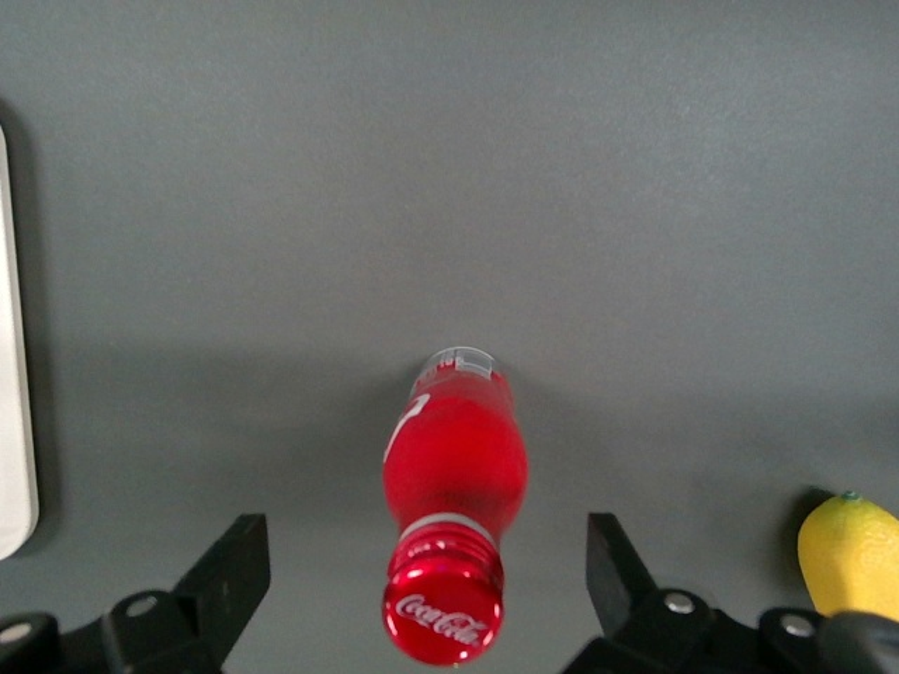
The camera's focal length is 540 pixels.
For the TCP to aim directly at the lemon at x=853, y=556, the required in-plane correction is 20.2 centimeters to the right and 6.6 centimeters down.
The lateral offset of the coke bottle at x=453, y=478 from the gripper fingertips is 0.9 centimeters to the right.
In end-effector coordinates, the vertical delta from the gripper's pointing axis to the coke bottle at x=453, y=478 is 1.3 centimeters up.
